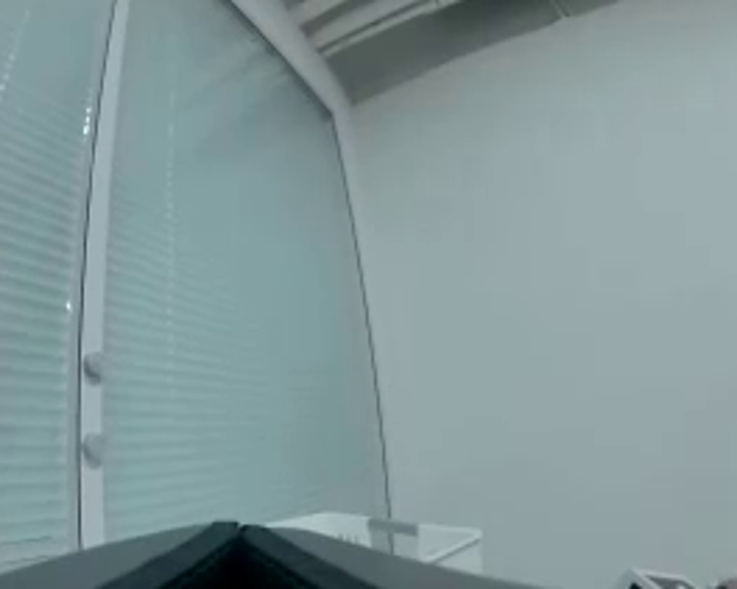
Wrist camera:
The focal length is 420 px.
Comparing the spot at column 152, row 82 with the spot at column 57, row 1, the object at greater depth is the spot at column 152, row 82.
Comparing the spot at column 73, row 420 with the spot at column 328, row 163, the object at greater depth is the spot at column 328, row 163.
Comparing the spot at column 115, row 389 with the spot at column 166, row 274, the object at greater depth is the spot at column 166, row 274.
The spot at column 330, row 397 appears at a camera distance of 105.3cm.
